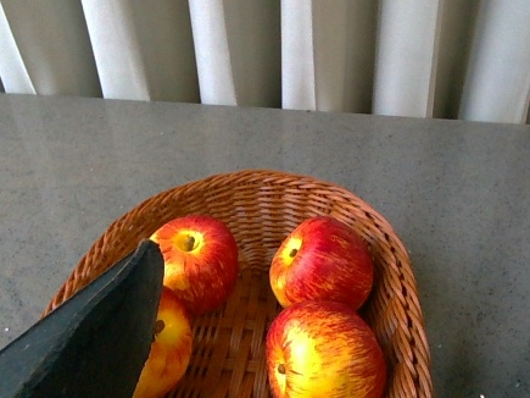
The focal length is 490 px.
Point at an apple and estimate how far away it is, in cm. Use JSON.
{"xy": [327, 369], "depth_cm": 26.3}
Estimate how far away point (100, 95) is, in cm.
76.2
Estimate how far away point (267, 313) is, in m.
0.372
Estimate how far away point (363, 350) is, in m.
0.274
